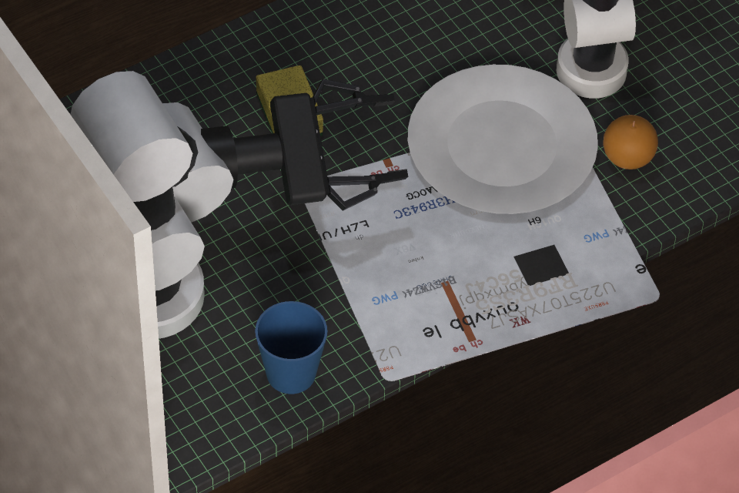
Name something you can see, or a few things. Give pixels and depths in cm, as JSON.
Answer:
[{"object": "plate", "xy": [503, 139], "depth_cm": 341.5}]

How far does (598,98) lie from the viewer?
3468mm

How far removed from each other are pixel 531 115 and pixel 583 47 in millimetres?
114

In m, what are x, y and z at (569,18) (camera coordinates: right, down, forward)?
(0.265, -0.301, 3.402)

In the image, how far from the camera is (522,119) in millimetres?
3436

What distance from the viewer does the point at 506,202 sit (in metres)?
3.342

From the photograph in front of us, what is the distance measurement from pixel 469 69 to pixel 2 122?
80.7 cm

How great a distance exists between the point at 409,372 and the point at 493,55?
533 mm

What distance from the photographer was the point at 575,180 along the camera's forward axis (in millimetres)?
3365

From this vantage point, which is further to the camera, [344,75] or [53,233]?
[344,75]

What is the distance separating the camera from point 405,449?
13.224ft

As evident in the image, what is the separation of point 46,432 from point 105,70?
1186 millimetres

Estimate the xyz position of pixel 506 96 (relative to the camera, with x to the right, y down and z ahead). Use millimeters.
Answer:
(184, -202, 3456)

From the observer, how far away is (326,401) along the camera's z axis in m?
3.172

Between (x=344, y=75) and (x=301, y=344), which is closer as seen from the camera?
(x=301, y=344)

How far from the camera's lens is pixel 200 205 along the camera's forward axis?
125.61 inches

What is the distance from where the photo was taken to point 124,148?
292.0 cm

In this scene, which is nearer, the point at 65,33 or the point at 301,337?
the point at 301,337
